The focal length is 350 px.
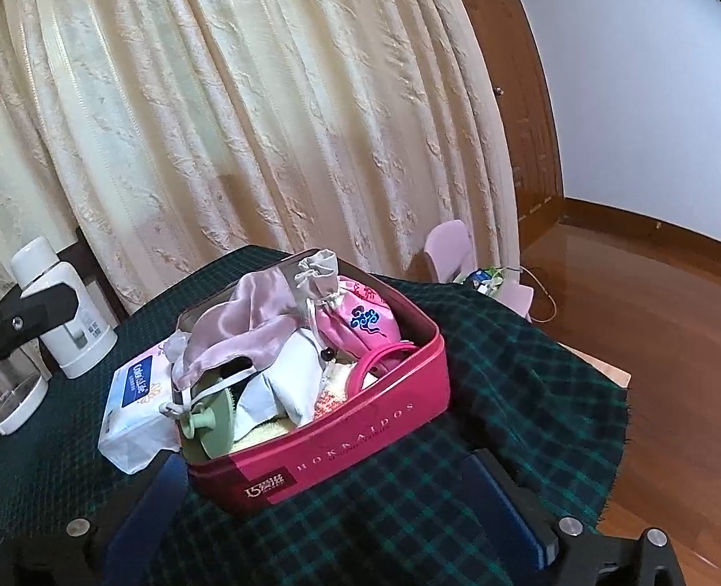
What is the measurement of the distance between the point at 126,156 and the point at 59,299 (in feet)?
2.460

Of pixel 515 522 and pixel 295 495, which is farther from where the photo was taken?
pixel 295 495

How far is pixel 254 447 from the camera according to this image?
162 millimetres

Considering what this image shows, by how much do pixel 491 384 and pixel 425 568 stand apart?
0.125 meters

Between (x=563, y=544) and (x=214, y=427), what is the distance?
0.189 meters

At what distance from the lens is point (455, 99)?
1131 mm

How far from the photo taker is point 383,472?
195 mm

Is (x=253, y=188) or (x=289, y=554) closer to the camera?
(x=289, y=554)

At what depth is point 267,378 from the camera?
0.623 ft

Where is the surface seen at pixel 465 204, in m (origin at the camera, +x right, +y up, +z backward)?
(0.401, 0.350, -1.285)

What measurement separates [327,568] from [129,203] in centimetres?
83.6

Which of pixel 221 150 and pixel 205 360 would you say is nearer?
pixel 205 360

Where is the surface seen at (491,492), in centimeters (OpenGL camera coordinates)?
(3.8, -5.3, -8.1)

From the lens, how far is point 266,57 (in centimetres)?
71.1

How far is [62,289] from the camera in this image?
11.6 cm

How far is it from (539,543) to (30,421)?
0.677 m

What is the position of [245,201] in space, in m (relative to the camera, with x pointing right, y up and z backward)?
(-0.274, 0.230, -0.808)

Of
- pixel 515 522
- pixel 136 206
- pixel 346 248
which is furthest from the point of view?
pixel 346 248

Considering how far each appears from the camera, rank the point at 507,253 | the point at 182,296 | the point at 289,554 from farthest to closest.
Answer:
1. the point at 507,253
2. the point at 182,296
3. the point at 289,554

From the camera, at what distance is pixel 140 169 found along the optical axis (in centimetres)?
67.8

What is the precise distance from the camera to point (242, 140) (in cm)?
74.0

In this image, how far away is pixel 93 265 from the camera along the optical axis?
0.639m

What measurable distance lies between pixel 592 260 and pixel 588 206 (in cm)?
55.0
